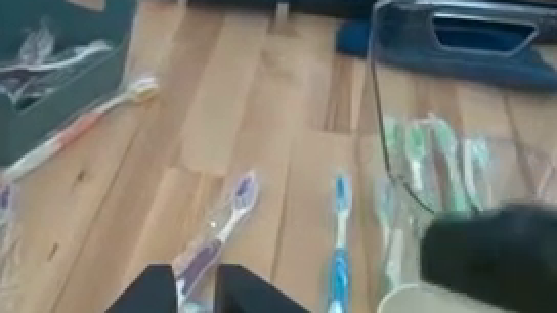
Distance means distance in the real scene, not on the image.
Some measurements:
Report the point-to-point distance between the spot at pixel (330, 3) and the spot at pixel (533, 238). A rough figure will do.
Roughly 0.58m
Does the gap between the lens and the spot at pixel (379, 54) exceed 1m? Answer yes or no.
No
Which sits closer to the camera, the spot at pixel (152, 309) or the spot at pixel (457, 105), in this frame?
The spot at pixel (152, 309)
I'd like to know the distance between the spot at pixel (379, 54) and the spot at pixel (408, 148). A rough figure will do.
Roughly 0.15m
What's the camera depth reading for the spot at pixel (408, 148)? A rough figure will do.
Roughly 0.54m
